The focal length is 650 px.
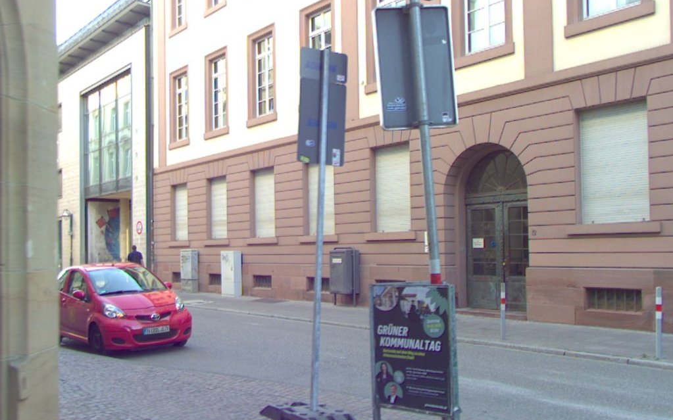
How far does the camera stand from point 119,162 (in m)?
29.6

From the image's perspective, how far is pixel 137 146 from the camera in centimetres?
2765

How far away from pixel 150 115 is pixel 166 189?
12.2ft

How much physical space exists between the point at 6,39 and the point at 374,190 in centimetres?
1458

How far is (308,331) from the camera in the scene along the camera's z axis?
41.0 ft

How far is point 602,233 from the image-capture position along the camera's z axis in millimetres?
13169

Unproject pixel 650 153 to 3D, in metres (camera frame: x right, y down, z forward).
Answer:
(5.56, -0.97, 12.87)

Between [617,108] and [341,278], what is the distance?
7412mm

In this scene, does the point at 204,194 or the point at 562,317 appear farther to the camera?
the point at 204,194

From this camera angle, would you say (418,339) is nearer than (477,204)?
Yes

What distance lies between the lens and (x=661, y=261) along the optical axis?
1242 cm

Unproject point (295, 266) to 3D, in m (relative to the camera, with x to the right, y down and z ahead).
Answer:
(-1.27, 1.64, 19.56)

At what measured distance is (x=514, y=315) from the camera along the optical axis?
14.4 metres

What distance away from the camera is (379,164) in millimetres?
17597

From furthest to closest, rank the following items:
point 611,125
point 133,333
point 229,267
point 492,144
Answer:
1. point 229,267
2. point 492,144
3. point 611,125
4. point 133,333

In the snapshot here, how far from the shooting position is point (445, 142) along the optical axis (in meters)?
15.8

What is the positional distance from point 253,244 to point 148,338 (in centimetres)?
1145

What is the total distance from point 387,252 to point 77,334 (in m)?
8.66

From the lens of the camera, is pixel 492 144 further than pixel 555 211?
Yes

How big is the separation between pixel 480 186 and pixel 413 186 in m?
1.72

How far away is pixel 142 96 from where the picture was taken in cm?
2744

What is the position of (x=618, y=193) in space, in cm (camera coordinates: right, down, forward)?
(519, -28, 1327)

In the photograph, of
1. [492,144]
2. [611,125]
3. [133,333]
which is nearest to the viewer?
[133,333]
